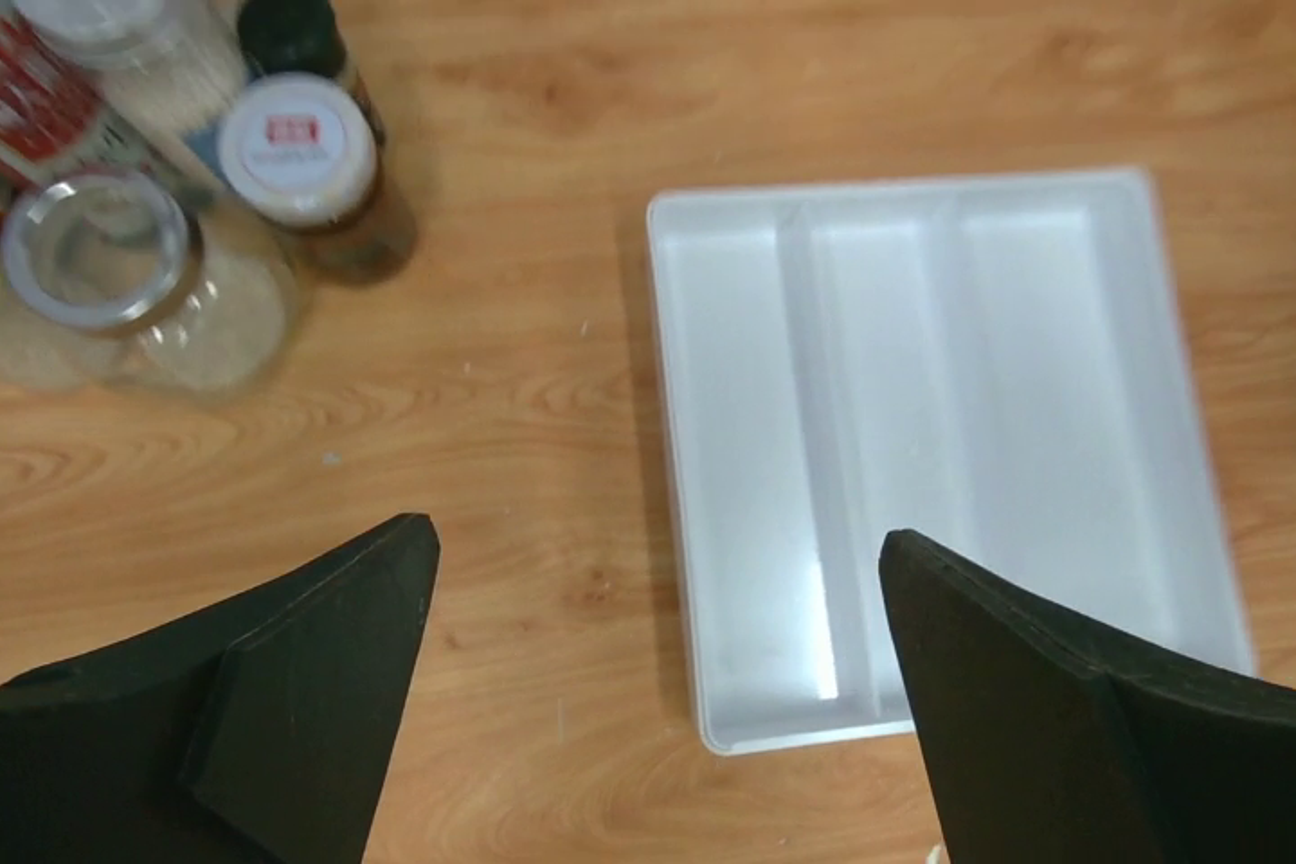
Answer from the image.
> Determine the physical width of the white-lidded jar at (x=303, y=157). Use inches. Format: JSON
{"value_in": 2.2}
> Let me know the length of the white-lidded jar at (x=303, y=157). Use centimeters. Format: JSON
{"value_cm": 10.2}
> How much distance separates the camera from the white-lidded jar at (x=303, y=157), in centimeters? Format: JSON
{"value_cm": 32.0}
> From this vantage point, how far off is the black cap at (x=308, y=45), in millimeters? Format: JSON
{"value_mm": 320}
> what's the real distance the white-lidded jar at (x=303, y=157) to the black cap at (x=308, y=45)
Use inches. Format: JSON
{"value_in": 1.8}
